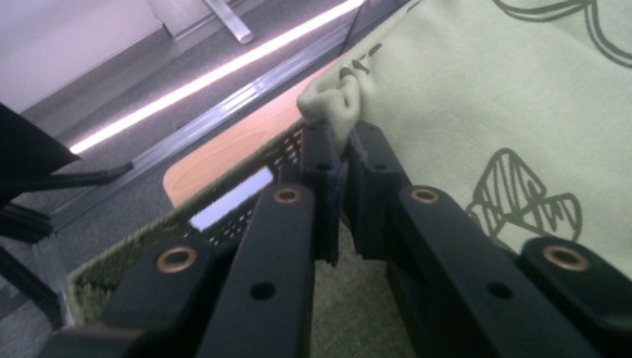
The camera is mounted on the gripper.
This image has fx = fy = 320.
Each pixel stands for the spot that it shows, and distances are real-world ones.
> Next, the distance between the spot at (x=93, y=24) and the spot at (x=70, y=179).
73.2cm
> The spot at (x=167, y=218) is it farther from camera than the spot at (x=169, y=137)?
No
> How much distance separates the camera from the spot at (x=40, y=236)?
115.8cm
> Tell me the distance from the camera to the spot at (x=93, y=24).
139.8cm
